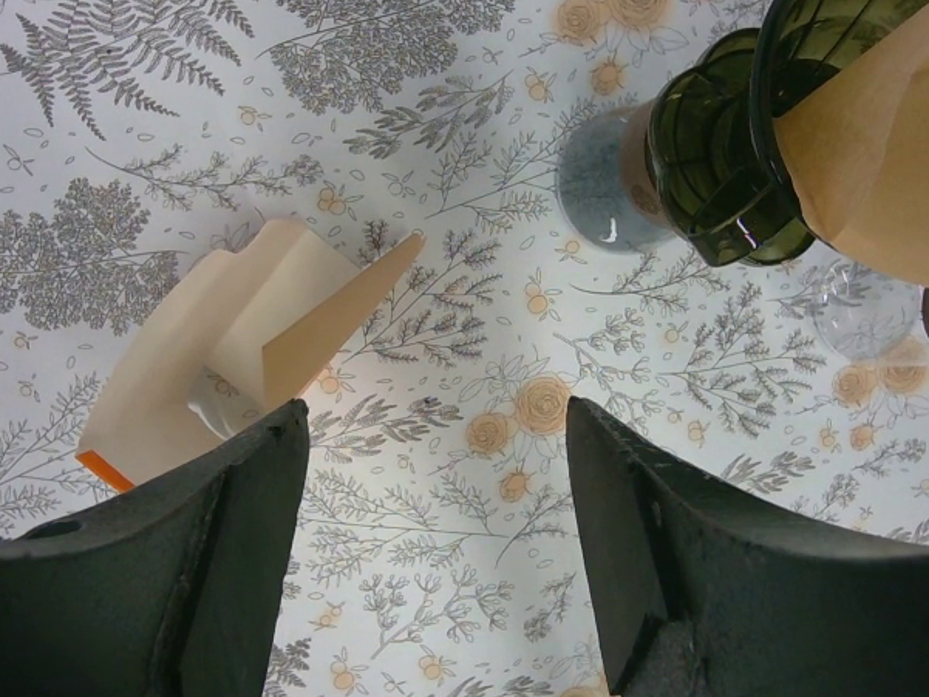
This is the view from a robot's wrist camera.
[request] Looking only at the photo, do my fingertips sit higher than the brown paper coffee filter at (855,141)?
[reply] No.
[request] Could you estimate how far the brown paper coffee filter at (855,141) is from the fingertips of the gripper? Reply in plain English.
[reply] Roughly 126 millimeters.
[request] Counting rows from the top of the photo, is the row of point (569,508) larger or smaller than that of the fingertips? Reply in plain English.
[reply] The row number is larger for point (569,508).
